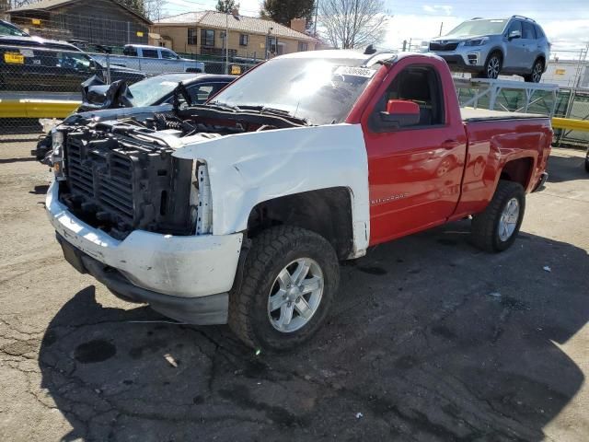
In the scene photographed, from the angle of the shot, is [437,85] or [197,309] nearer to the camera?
[197,309]

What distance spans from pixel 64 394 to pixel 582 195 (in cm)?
965

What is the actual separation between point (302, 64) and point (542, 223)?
16.3 feet

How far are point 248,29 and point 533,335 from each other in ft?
154

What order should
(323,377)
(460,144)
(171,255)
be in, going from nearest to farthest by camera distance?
(171,255) → (323,377) → (460,144)

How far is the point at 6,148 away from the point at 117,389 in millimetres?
8459

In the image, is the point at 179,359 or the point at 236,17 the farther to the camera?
the point at 236,17

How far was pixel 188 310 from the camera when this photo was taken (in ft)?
9.38

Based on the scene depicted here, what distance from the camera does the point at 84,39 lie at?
2930 cm

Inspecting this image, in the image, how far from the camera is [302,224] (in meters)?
3.80

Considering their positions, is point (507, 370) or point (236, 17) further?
point (236, 17)

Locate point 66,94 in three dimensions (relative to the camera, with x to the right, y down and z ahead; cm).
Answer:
(-610, -339, 1322)

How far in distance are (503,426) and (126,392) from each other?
222cm

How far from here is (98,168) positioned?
3221 millimetres

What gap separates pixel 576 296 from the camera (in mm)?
4785

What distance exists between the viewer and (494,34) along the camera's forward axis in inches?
468

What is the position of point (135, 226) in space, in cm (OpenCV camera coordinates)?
(-94, 4, 291)

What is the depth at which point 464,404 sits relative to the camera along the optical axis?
3016 mm

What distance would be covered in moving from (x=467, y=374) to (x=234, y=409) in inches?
63.1

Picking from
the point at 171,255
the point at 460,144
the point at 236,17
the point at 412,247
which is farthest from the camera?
the point at 236,17

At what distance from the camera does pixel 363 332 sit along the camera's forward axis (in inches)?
148

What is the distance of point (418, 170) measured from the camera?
4.12 metres

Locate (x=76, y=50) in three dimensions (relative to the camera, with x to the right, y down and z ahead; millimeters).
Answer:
(-6082, -4770, 13781)
